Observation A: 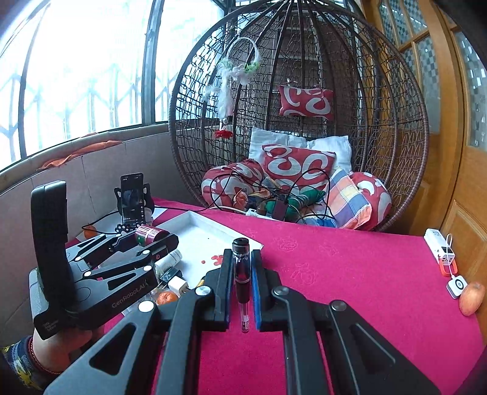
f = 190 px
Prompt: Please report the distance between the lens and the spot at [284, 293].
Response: Roughly 7.3 cm.

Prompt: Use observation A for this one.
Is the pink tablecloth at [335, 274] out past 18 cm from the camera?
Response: yes

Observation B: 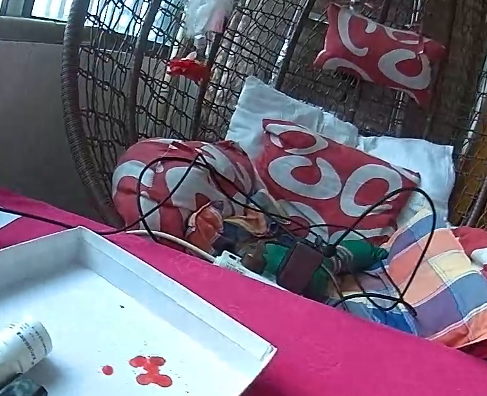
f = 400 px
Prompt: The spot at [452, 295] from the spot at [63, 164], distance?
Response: Looks like 82.8 cm.

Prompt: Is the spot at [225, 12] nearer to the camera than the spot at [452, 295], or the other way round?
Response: It looks like the spot at [452, 295] is nearer.

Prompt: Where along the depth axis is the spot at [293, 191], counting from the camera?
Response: Roughly 85.1 cm from the viewpoint.

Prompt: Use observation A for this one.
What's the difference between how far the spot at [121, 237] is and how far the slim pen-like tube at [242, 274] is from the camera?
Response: By about 7.8 cm.

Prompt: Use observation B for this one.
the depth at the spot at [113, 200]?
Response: The depth is 54.8 cm.

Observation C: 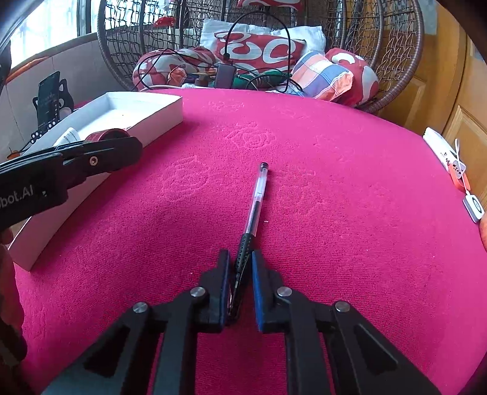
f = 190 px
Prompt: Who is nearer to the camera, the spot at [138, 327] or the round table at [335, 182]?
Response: The spot at [138, 327] is in front.

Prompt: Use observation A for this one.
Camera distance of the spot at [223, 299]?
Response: Estimated at 7.3 cm.

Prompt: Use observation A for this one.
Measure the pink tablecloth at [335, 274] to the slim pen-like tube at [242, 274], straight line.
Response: roughly 34.5 cm

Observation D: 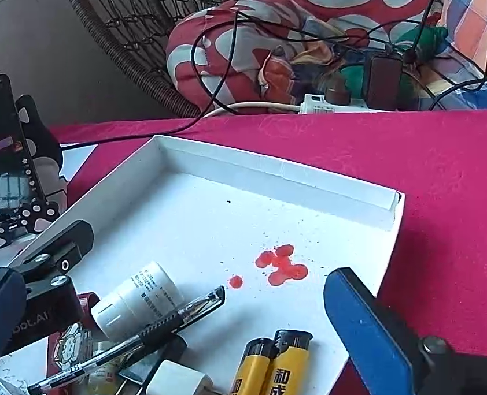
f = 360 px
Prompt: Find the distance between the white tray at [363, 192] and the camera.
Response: Approximately 26.2 cm.

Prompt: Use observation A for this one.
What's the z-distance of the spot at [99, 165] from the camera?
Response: 49.4 cm or so.

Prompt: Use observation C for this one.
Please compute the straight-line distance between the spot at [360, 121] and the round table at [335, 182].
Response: That's roughly 22.6 cm.

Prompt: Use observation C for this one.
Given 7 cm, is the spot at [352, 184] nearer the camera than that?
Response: no

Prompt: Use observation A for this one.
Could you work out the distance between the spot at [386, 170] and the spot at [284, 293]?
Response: The distance is about 84.1 cm.

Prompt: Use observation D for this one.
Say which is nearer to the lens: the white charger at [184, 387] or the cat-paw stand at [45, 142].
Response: The white charger is nearer the lens.

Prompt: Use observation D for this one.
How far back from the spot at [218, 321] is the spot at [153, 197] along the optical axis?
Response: It's 10.7 cm farther away.

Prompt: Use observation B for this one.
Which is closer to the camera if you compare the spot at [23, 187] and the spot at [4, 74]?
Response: The spot at [4, 74], it seems.

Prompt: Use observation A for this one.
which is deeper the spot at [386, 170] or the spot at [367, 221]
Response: the spot at [386, 170]

